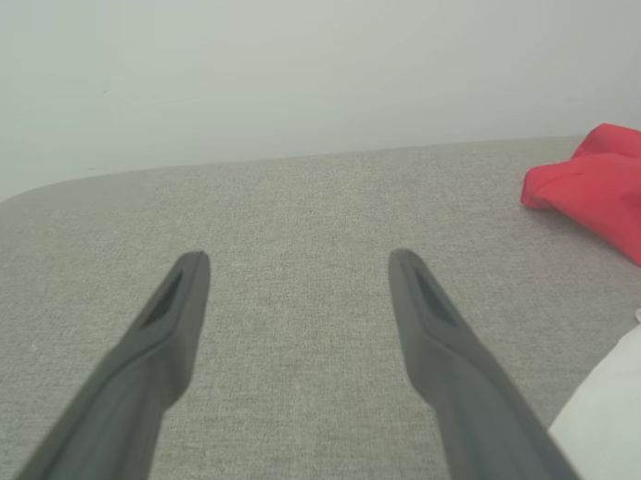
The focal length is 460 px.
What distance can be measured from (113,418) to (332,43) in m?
0.555

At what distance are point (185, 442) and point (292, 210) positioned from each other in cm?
19.1

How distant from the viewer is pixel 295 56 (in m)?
0.562

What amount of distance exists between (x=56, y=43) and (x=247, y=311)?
516mm

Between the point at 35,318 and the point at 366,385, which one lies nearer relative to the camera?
the point at 366,385

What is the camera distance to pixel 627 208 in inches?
10.14

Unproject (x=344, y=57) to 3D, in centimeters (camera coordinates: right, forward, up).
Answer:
(2.9, 55.9, 22.8)

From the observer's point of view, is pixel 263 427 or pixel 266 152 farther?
pixel 266 152

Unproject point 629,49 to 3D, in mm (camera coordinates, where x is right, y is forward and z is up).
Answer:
(376, 539, 232)

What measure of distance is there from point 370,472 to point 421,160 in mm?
296

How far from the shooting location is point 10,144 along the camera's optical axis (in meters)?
0.648

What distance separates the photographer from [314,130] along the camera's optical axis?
2.010 ft

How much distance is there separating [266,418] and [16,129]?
64.3 centimetres

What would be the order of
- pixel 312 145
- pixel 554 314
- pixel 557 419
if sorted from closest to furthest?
pixel 557 419 < pixel 554 314 < pixel 312 145

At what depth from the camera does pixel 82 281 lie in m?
0.307

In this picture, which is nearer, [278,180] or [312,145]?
[278,180]

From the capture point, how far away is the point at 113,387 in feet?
0.231

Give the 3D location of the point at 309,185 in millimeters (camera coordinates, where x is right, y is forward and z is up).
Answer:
(-10, 389, 47)

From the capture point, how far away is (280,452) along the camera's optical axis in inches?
7.64

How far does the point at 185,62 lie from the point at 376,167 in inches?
12.40

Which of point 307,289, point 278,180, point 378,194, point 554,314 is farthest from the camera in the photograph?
point 278,180

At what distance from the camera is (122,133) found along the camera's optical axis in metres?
0.632

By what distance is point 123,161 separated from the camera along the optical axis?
655 millimetres
